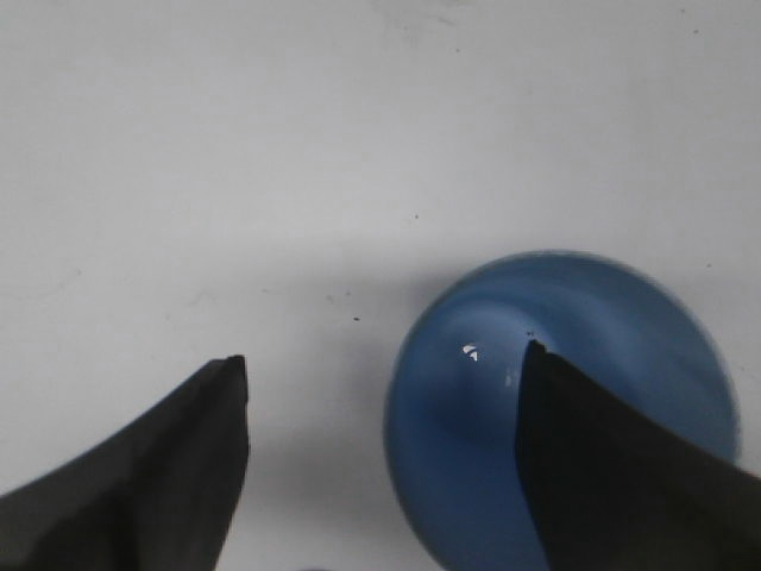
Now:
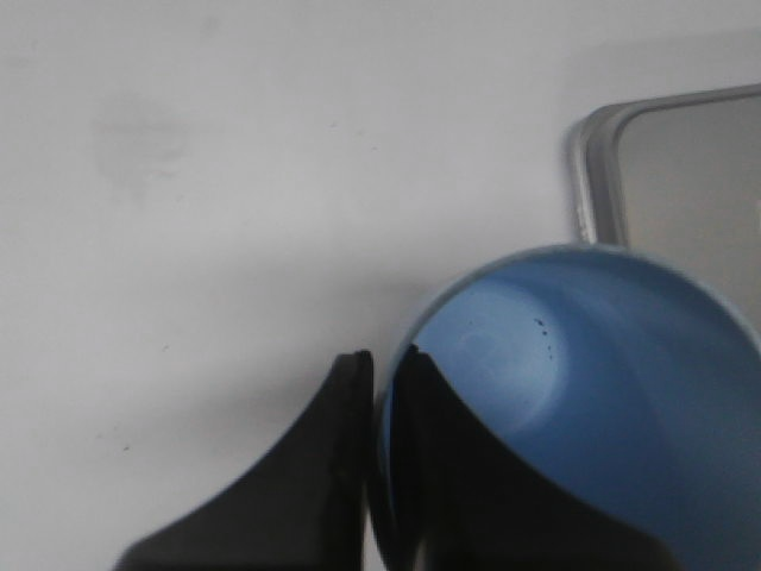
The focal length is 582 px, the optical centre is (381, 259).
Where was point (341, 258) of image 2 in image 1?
[641, 148]
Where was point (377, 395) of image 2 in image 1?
moved
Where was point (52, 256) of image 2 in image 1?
[314, 82]
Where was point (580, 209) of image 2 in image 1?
out of view
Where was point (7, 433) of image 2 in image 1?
[232, 270]
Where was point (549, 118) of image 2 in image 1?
out of view
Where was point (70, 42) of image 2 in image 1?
out of view
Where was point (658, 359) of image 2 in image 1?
out of view
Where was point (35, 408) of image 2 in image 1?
[266, 248]
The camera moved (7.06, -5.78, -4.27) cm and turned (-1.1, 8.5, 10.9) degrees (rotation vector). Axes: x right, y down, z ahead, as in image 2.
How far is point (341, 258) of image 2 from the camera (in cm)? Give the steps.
Match in image 1: (641, 148)
Lens distortion: small
With the camera's turn undone = (641, 148) rotated by (1.1, -8.5, -10.9) degrees = (520, 105)
Parallax in x = 520 - 341 = 179 px
Pixels from centre = 520 - 381 = 139 px
Depth = (focal length · move right - pixels from centre · move ahead) / parallax = (582 · 7.06 - 139 · (-4.27)) / 179 = (4108.92 - (-593.53)) / 179 = 4702.45 / 179 = 26.3 cm
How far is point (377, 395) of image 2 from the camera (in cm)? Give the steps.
Match in image 1: it moved, so can't triangulate
Depth ≈ 12.5 cm
